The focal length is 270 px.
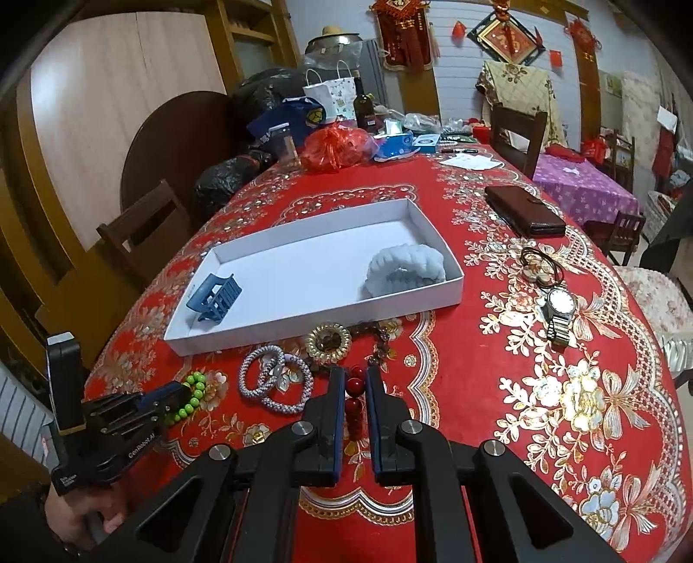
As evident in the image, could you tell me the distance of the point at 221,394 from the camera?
23.2 cm

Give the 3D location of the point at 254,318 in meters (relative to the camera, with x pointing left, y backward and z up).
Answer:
(0.110, -0.298, -0.013)

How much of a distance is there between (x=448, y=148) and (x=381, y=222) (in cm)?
56.0

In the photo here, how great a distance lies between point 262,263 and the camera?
389mm

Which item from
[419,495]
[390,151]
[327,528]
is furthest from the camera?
[390,151]

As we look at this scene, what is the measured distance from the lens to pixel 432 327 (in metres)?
0.242

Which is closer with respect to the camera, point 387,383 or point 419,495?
point 419,495

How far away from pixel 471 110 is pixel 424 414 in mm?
2993

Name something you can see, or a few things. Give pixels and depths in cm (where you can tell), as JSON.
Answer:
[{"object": "dark red bead bracelet", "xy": [354, 386]}, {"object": "gold coiled hair tie", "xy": [327, 342]}, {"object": "wristwatch", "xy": [558, 312], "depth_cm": 20.2}]

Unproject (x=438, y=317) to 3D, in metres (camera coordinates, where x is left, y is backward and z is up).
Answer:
(-0.087, -0.248, -0.009)

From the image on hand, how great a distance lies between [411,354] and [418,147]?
0.713 metres

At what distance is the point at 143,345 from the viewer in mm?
317

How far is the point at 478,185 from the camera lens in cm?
46.6

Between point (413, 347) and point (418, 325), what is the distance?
0.087ft

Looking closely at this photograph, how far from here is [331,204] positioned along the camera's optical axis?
0.504m

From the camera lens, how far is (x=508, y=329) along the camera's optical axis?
21.8 cm

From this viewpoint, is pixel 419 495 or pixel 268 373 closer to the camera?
pixel 419 495

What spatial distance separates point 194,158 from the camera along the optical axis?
101.2cm
